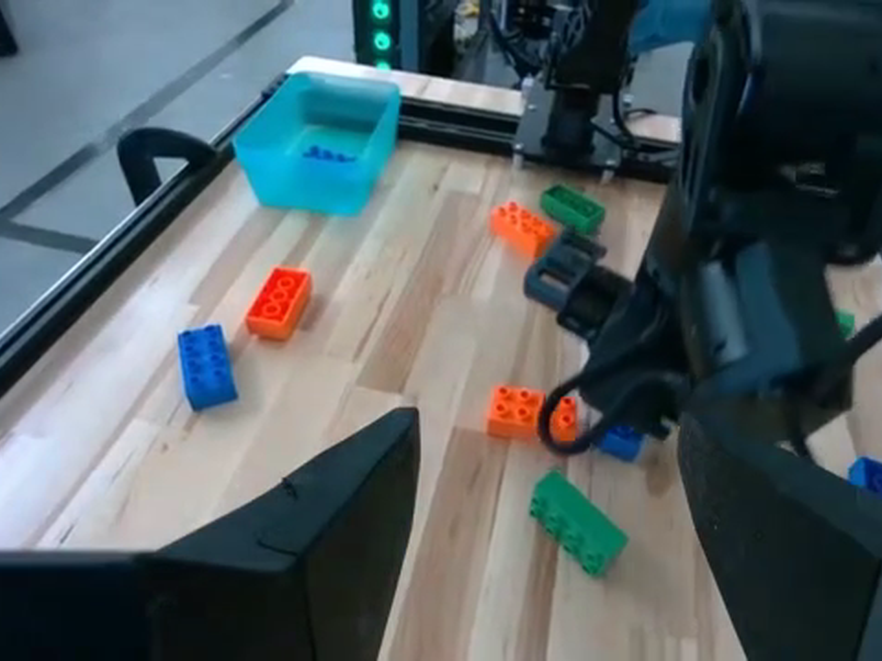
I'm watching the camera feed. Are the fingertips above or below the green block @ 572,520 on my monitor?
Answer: above
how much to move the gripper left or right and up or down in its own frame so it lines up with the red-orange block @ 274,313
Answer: left: 193 mm, then down: 88 mm
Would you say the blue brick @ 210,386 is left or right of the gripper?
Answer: left
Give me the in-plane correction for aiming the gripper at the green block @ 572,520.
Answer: right: 30 mm, then down: 176 mm
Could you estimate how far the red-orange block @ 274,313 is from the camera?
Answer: around 469 mm
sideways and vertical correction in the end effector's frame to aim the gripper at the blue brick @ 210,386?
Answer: left: 220 mm, then down: 121 mm
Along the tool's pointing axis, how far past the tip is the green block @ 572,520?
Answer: around 208 mm
